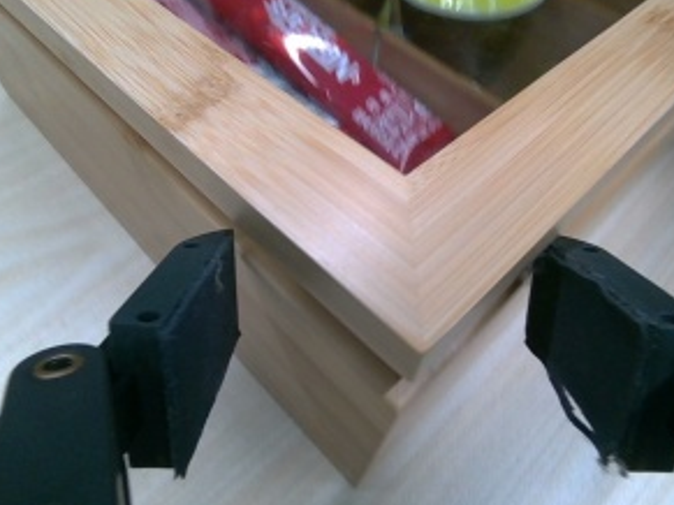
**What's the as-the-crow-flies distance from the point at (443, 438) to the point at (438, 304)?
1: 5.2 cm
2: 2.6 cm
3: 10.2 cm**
3: 10.2 cm

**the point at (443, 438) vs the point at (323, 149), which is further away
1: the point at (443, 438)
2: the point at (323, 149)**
1: the point at (443, 438)

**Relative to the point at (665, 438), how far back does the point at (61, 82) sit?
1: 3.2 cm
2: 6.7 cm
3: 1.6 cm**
2: 6.7 cm

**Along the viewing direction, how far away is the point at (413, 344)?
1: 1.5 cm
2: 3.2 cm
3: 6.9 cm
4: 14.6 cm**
3: 6.9 cm

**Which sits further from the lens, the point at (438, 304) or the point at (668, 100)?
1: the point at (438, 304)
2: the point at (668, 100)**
2: the point at (668, 100)

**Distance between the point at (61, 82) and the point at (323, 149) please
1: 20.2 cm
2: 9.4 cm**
2: 9.4 cm

